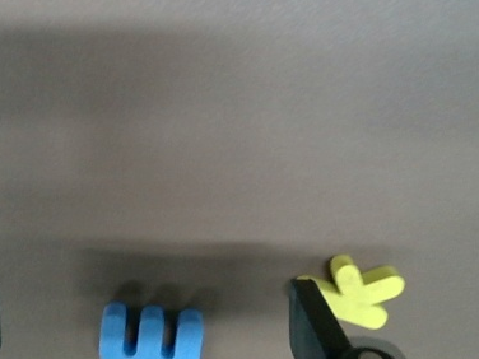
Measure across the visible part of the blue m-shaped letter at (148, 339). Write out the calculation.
True span: about 3.5 cm
Edge pixels: (101, 335), (200, 345)
Span in pixels = sqrt((200 - 101)^2 + (345 - 335)^2) = 100 px
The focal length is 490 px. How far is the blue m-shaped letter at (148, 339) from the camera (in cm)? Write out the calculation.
Depth = focal length * true span / span in pixels = 490 * 3.5 / 100 = 17.1 cm
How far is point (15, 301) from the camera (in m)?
0.180
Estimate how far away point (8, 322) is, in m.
0.182
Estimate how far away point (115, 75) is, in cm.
16.2
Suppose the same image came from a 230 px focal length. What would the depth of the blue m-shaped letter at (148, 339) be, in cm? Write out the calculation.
Depth = focal length * true span / span in pixels = 230 * 3.5 / 100 = 8.1 cm
